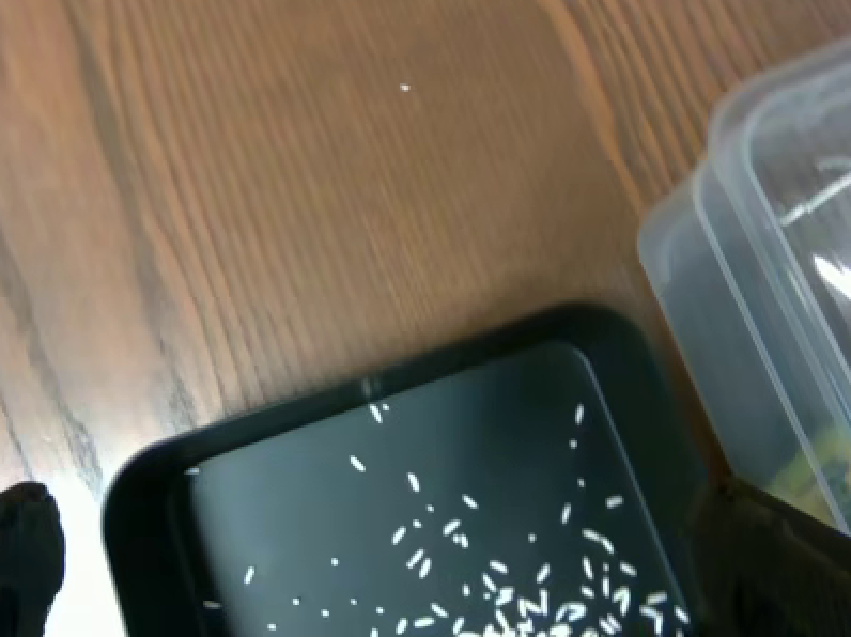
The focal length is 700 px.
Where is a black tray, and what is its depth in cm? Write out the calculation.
Pixel: (259, 561)
Endpoints: (113, 483), (704, 478)
Size in pixels = sqrt((704 - 113)**2 + (483 - 478)**2) = 591 px
True size ~ 20.4 cm
Depth = focal length * true size / size in pixels = 700 * 20.4 / 591 = 24.2 cm
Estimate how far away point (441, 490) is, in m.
0.26
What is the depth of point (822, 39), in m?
0.29
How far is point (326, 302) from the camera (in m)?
0.27
